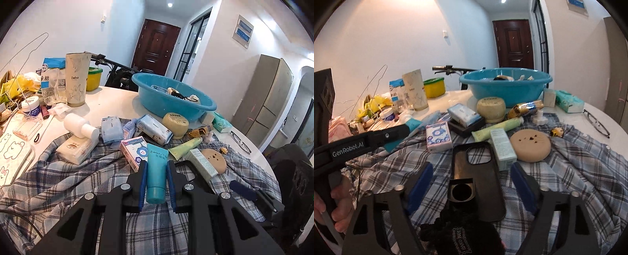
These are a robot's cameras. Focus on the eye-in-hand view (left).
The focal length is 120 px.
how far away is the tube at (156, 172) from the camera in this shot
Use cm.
11.2

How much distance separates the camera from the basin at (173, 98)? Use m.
0.306

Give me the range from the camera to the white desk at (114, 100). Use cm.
42.0

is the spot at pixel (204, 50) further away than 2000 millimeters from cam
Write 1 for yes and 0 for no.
0

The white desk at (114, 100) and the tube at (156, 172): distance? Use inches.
15.0

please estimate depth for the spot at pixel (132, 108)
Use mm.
409

